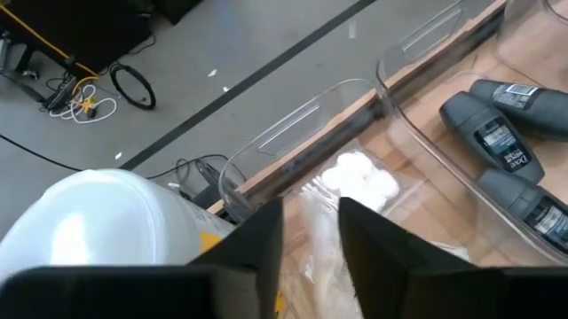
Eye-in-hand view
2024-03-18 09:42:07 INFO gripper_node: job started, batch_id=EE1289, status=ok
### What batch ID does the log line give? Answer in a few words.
EE1289

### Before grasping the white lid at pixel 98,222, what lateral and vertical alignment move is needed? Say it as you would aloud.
left: ten centimetres; down: two centimetres

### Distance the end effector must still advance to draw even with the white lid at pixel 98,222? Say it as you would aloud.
two centimetres

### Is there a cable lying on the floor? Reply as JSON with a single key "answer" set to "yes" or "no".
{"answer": "yes"}

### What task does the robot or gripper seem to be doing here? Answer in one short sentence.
It seems to be picking up or placing items in clear plastic bins.

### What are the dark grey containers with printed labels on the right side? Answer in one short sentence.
They look like roll-on deodorant bottles.

